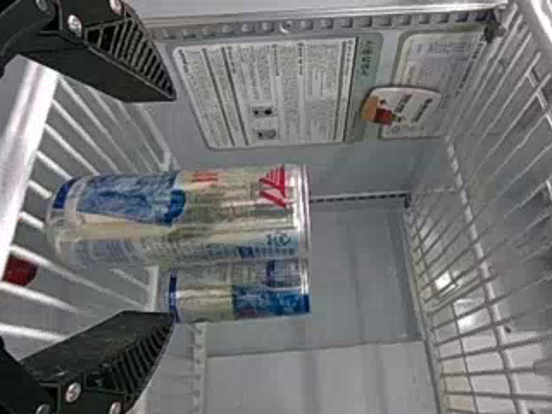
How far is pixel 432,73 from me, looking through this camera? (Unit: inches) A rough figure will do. 12 in or so.
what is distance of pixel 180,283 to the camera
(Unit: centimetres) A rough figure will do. Maybe 34 cm.
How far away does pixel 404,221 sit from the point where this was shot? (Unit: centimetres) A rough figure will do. That's 51 cm.
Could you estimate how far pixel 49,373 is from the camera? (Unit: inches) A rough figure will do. I'd estimate 5 in.
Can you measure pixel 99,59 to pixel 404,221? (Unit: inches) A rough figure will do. 18 in
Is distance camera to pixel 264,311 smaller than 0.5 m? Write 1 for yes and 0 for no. 1
